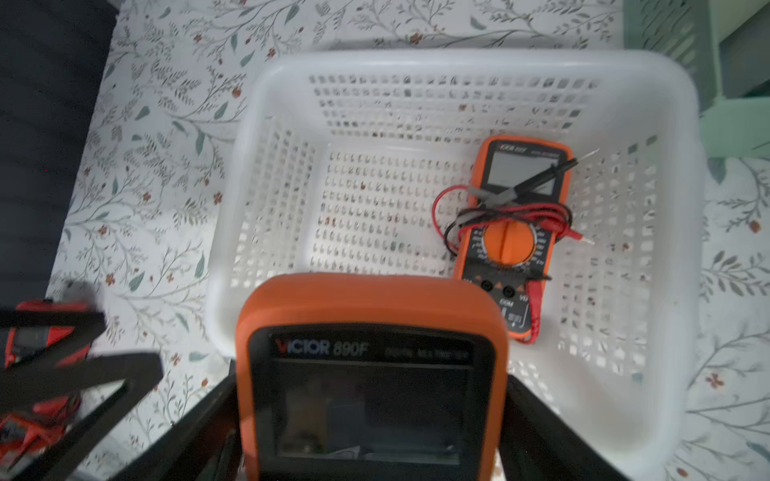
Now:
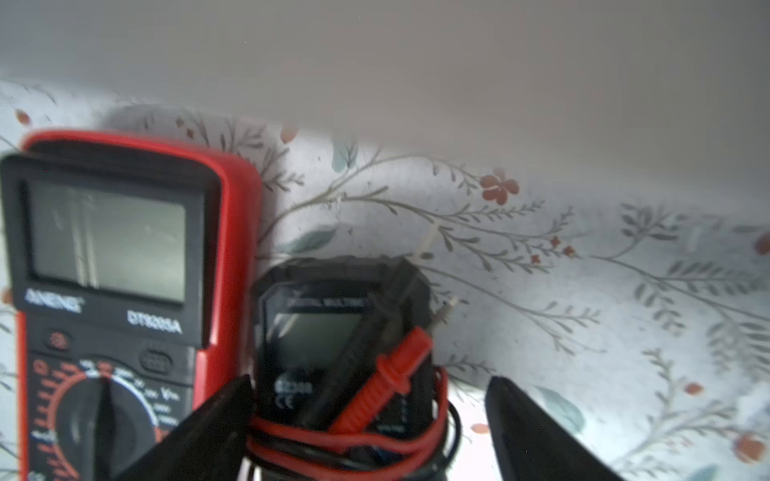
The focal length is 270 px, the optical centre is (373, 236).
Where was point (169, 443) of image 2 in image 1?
on the gripper
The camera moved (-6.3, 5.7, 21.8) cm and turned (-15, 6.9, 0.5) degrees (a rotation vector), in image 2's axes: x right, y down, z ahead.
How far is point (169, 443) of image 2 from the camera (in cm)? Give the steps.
Match in image 1: it moves with the camera, so can't triangulate
Depth ≈ 6.6 cm
